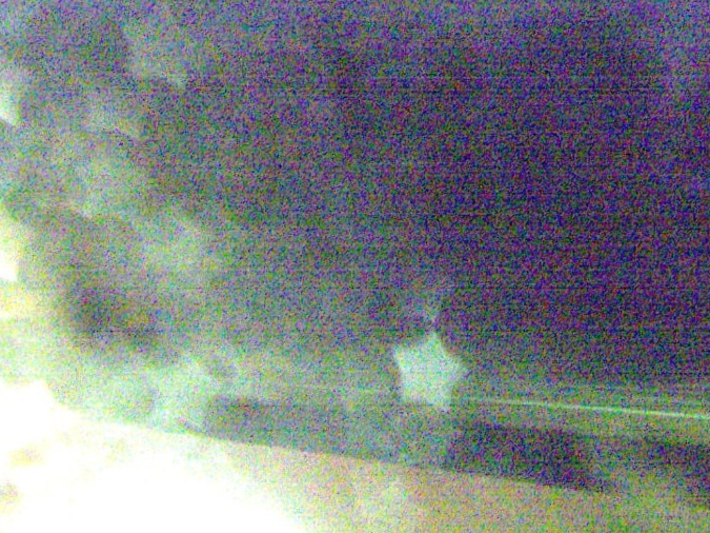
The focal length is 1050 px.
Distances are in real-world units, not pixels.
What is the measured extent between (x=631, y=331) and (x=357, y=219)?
136 ft

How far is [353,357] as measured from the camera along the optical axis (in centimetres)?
4753

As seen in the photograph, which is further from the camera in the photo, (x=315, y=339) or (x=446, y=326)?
(x=315, y=339)

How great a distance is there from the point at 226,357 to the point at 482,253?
49.8 ft

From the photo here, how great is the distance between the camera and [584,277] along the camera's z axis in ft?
139

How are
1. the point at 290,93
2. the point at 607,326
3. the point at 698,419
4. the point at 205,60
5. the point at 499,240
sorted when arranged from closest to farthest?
the point at 205,60
the point at 698,419
the point at 607,326
the point at 499,240
the point at 290,93

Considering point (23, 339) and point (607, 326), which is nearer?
point (607, 326)

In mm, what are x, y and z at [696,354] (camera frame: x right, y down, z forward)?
(12092, 3028, 35983)

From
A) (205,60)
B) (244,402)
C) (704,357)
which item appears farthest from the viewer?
(704,357)

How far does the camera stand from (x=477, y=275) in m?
46.2

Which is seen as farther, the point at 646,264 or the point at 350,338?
the point at 350,338

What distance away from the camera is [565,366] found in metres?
39.1

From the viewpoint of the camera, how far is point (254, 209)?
3053 inches

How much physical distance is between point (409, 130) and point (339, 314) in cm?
1461

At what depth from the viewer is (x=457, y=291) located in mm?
46423

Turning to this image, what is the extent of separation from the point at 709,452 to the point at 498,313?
30.4m

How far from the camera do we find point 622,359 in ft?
124

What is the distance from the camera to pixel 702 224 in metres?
38.3

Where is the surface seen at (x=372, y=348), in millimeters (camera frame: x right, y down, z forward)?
(862, 3601, 47660)

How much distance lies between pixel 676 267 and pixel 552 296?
5473 mm

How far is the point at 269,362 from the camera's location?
51.4 meters

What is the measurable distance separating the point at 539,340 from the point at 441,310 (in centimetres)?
705

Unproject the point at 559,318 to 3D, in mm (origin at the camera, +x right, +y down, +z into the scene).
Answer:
(8388, 2080, 42301)
